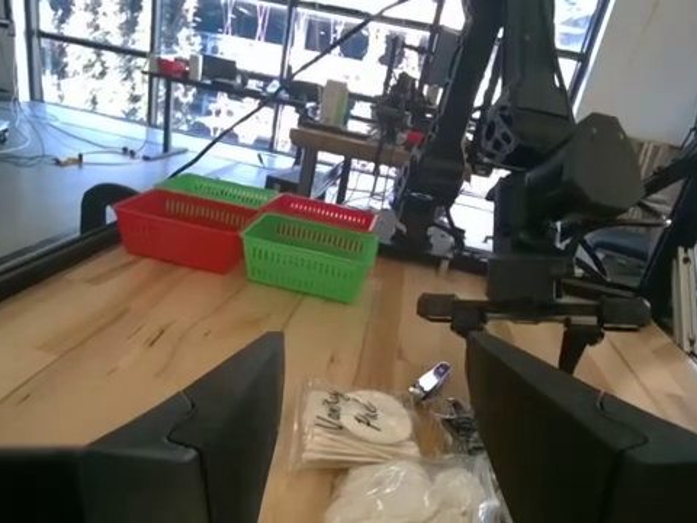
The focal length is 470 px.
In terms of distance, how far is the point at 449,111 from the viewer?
629 mm

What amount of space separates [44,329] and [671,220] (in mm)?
765

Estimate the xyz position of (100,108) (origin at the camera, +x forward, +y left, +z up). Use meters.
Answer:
(4.254, 2.264, 1.401)

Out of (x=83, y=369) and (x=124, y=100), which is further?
(x=124, y=100)

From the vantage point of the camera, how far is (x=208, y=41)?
12.944ft

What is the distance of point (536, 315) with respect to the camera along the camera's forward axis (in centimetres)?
41.5

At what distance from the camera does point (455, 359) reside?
1.553ft

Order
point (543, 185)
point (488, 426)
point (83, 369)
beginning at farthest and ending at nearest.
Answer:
point (543, 185) > point (83, 369) > point (488, 426)

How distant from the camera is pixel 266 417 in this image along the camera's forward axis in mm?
84

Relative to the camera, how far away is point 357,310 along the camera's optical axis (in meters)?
0.54

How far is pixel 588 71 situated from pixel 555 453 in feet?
15.10

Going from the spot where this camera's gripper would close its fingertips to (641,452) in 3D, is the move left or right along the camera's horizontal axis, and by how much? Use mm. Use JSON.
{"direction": "right", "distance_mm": 27}

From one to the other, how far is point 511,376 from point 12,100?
5257 millimetres

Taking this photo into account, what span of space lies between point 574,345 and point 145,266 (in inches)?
17.63

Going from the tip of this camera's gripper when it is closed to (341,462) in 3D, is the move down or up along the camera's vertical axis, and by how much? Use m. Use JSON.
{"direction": "down", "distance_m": 0.111}

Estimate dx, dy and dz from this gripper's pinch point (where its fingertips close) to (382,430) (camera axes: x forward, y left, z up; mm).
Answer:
(212, -15, -96)

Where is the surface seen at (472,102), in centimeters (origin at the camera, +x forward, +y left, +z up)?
(61.9, -16.2, 20.8)

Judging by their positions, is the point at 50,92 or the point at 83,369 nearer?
the point at 83,369

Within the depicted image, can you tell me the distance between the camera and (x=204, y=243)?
1.748 ft

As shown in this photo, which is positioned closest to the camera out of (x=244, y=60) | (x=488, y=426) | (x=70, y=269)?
(x=488, y=426)

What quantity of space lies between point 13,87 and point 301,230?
4778 mm

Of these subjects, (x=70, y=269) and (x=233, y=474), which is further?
(x=70, y=269)

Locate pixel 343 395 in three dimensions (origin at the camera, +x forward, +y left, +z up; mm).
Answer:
(352, 4, -101)

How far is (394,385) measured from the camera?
0.41 m

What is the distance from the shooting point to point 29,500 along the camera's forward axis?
0.03 meters

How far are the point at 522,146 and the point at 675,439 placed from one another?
399 millimetres

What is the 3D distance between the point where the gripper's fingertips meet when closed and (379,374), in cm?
32.8
